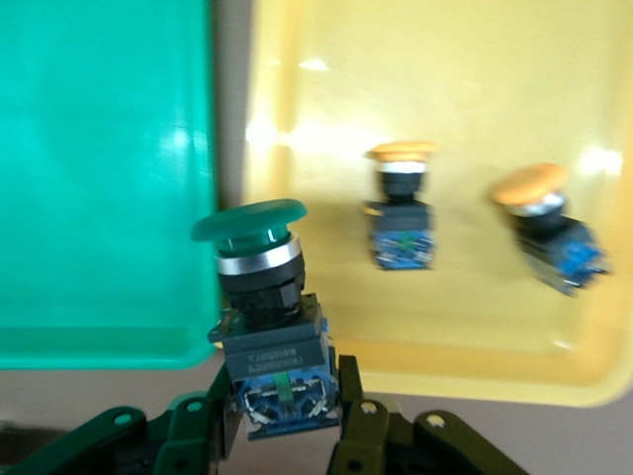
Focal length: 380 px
### What's the straight distance from the round-capped green button near 262,297 over to the point at 209,38 in inches? Leave out the unit.
7.1

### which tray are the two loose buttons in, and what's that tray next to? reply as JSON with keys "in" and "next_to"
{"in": "yellow tray", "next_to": "green tray"}

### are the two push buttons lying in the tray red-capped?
No, their caps are yellow-orange.

### Work out how far the round-capped green button near 262,297 is from the camera's viewpoint. I need it in inches. Leave out the unit.
4.9

### In this image, is the point at 209,38 over 6 in away from the camera? Yes or no?
yes

### Using depth, how far is the point at 392,194 from the point at 353,285 in inches? Leave out the unit.
2.8

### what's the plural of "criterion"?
Criteria

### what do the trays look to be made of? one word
Plastic

